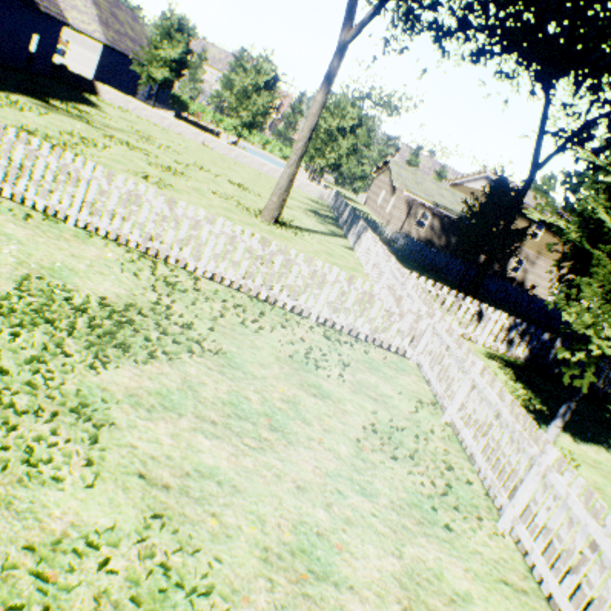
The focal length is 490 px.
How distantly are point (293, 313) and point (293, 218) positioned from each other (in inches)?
511

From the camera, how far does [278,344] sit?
874 cm

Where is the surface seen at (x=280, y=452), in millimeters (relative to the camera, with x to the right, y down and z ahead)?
(-262, 1697, 5887)

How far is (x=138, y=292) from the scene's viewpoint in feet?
27.4

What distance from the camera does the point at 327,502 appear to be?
539 centimetres

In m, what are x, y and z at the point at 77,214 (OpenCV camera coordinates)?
(-4.24, -1.76, 9.73)

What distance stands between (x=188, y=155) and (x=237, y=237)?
19.0m

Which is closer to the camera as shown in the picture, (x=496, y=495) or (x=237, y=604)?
(x=237, y=604)

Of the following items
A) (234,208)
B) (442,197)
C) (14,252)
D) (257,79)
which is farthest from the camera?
(442,197)

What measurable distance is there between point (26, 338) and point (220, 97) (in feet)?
271

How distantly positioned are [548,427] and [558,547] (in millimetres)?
4952

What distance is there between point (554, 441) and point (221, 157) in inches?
1161

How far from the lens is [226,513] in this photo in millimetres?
4699

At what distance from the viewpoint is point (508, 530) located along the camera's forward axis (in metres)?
6.20

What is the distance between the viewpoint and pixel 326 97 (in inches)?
703

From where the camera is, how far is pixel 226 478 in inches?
202

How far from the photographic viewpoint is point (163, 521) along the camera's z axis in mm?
4356

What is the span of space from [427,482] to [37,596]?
15.1 ft

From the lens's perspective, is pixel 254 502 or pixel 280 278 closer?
pixel 254 502

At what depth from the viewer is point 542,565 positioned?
540cm

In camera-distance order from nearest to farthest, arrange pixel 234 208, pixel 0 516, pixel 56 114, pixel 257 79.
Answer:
1. pixel 0 516
2. pixel 234 208
3. pixel 56 114
4. pixel 257 79

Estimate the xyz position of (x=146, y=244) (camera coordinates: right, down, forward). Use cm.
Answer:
(-305, -122, 995)

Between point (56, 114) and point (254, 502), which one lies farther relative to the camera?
point (56, 114)
